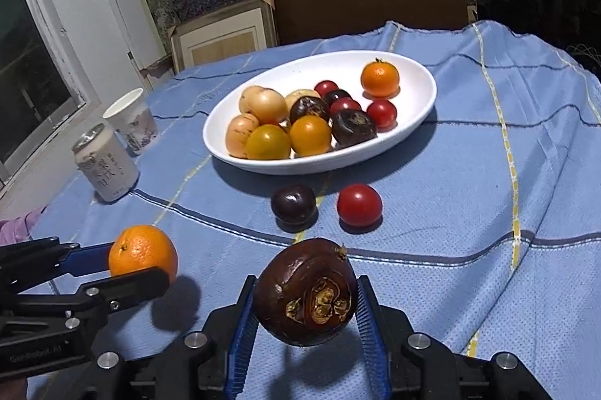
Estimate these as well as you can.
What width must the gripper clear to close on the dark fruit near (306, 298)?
The dark fruit near (306, 298): about 4.0 cm.
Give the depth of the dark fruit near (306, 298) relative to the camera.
Its depth is about 10.1 cm.
